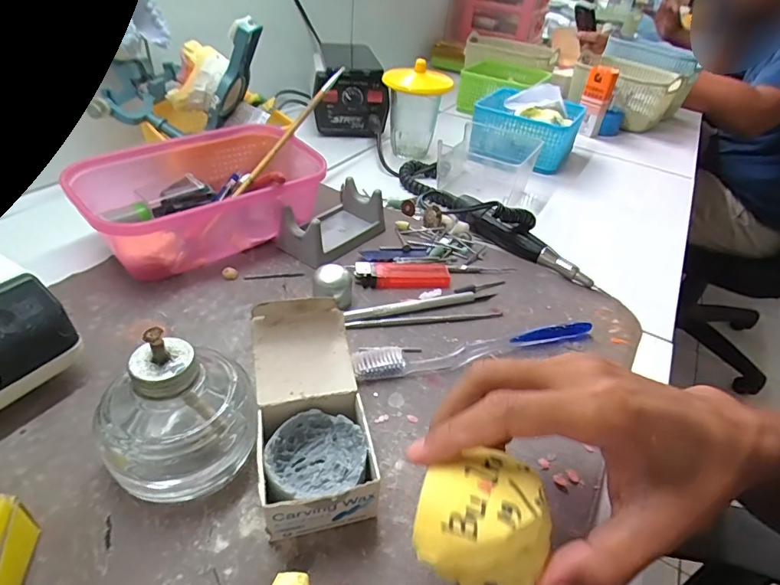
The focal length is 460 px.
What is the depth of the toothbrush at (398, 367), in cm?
32.9
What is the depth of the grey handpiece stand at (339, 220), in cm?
42.3
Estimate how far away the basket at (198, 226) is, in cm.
41.0
